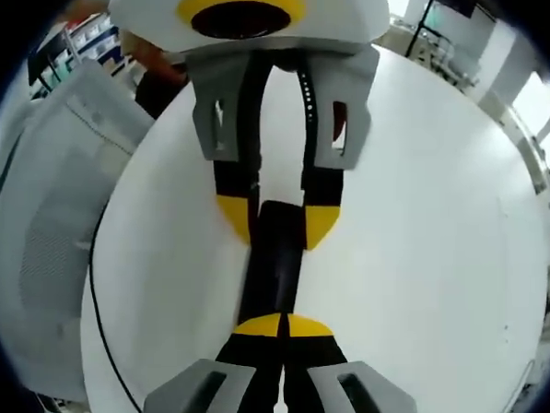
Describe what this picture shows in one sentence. A fisheye view shows two grippers with yellow-and-black fingertips facing each other over a white table, with a long black object between them and a cluttered room in the background.
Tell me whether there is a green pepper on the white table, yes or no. No, there is no green pepper on the white table.
If I'm looking through this camera, how far away is the table at (x=427, y=241), in cm? A rough figure will do. Don't use digits. fifteen centimetres
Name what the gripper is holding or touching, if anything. A long black object
